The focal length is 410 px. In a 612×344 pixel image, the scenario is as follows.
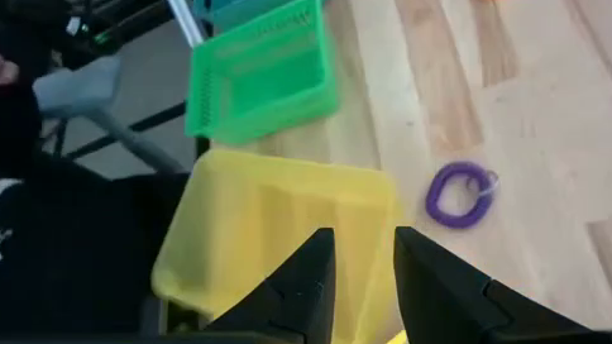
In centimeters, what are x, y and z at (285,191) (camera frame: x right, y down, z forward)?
(-1.8, 1.8, 38.2)

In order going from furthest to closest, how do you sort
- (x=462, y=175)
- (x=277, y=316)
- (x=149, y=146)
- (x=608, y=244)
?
(x=149, y=146)
(x=462, y=175)
(x=608, y=244)
(x=277, y=316)

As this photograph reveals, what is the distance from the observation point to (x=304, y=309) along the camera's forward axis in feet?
0.209

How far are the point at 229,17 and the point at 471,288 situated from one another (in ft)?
1.447

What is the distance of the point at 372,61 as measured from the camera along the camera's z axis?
0.400 meters

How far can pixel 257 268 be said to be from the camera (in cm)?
37.6

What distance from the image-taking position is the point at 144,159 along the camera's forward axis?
2.433ft

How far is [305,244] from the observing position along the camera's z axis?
0.305ft

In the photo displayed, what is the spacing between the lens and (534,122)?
30.4 cm

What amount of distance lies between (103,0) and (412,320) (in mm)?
733

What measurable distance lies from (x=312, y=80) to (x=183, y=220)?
7.45 inches

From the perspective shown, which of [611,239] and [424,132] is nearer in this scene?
[611,239]

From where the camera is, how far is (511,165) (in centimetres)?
30.1

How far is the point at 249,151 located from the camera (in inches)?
17.03

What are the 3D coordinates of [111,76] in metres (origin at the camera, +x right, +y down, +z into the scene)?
(-0.286, -0.141, 0.628)

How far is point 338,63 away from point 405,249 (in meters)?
0.352

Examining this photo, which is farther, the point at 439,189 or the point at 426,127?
the point at 426,127

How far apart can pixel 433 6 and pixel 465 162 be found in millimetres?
170

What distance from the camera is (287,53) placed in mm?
448

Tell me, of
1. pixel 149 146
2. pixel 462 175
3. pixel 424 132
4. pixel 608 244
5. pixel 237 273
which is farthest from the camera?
pixel 149 146

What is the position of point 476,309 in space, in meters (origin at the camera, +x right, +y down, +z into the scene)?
(0.027, 0.022, 0.062)

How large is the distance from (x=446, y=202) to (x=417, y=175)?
1.38 inches

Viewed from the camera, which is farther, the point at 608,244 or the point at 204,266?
the point at 204,266
